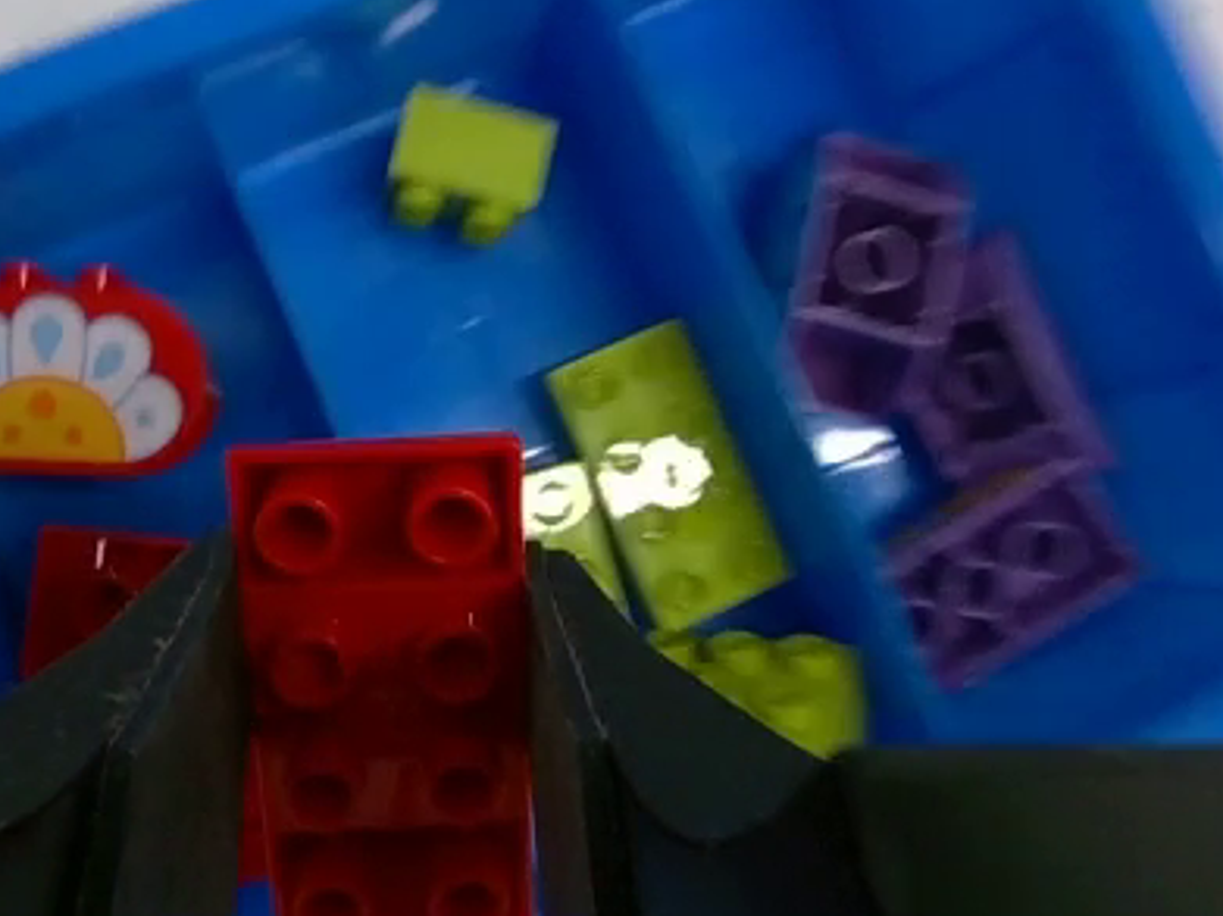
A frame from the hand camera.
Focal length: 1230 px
### If the box drawn around the purple brick at pixel 1033,554 is expanded until it covers the yellow-green brick at pixel 558,504 too, which vertical edge of the box stays where it was, the left or right one?
right

### A pointer held at the purple brick at pixel 1033,554 should indicate the square green brick at pixel 699,545. Which way in the image does it aim horizontally, left or right?
left

